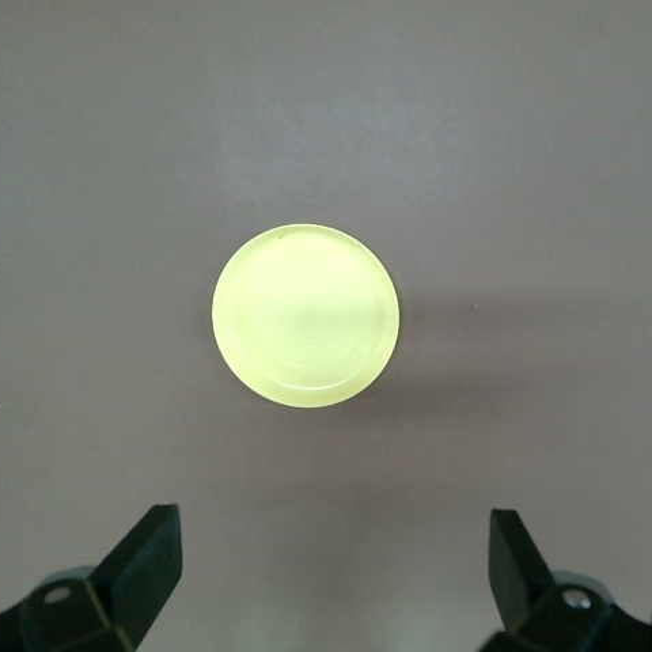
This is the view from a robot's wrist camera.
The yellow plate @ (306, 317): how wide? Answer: 18.9 centimeters
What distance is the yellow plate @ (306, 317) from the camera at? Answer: 53.8 centimeters
